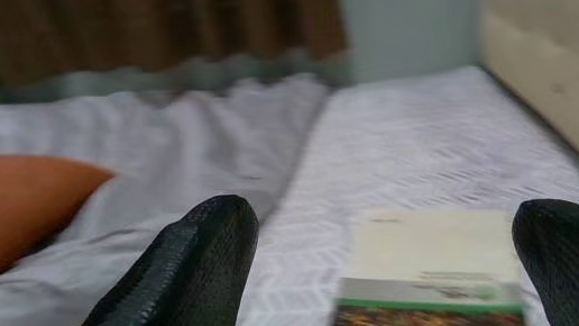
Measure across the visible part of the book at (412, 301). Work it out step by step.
True size ≈ 19.5 cm
Edge pixels: (338, 299), (522, 306)
Size in pixels = √((522 - 338)² + (306 - 299)²) = 184 px
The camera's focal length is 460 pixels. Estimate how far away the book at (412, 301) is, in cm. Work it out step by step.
Distance from the camera = focal length × true size / size in pixels = 460 × 19.5 / 184 = 48.8 cm
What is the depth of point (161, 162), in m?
0.86
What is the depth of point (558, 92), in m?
0.72
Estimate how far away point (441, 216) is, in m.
0.63
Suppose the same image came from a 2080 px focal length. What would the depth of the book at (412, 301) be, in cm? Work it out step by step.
Distance from the camera = focal length × true size / size in pixels = 2080 × 19.5 / 184 = 220.4 cm
